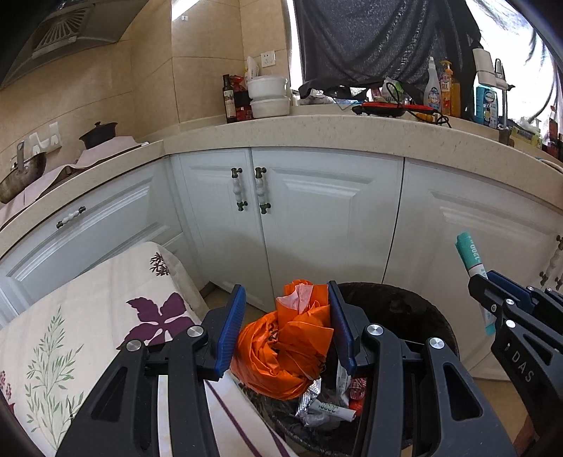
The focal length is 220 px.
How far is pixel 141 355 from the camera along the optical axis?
57 mm

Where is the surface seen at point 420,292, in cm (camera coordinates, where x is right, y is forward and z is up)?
(31.2, 41.3, -12.9)

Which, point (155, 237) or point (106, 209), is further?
point (155, 237)

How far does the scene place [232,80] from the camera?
746 millimetres

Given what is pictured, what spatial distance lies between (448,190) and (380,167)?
0.434ft

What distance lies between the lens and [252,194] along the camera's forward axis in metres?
0.545

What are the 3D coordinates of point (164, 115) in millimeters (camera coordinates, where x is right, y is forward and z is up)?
(-533, 739, 538)

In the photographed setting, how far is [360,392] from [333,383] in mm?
53

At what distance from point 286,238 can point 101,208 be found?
0.596 metres

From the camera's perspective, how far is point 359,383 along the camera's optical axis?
0.868ft

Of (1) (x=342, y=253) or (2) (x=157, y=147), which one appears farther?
(2) (x=157, y=147)

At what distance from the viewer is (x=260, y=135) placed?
1.366 ft

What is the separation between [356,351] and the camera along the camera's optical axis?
67 mm

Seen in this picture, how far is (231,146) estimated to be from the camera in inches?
18.88

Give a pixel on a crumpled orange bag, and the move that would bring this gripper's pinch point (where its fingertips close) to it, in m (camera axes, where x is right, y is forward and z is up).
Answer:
(285,348), offset (0.001, -0.050, -0.011)

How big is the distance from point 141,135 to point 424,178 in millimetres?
1295

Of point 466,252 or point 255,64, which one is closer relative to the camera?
point 466,252

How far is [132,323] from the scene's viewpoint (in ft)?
0.666
